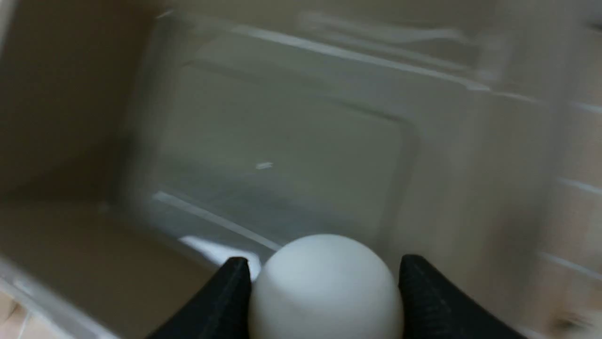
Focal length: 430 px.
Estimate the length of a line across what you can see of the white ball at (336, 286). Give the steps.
Actual size ~ 3.7 cm
Edges: (253, 286), (396, 286)
Size in the image = 396 - 253 = 143 px
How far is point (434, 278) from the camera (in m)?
0.099
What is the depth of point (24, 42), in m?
0.260
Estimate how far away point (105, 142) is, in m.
0.311
